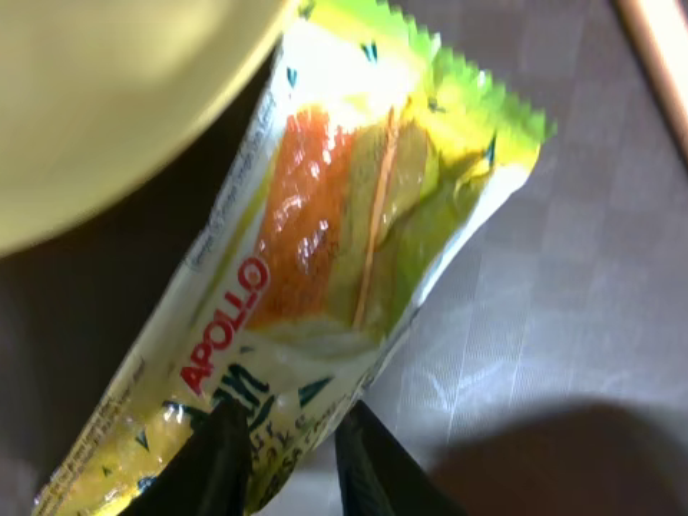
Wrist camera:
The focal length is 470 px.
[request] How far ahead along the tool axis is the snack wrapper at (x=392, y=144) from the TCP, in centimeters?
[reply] 1.2 cm
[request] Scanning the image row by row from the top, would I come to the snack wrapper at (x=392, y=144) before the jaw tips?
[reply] yes
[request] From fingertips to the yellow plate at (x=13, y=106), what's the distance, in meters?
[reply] 0.087 m
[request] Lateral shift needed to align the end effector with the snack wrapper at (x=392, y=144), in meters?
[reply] 0.020 m right
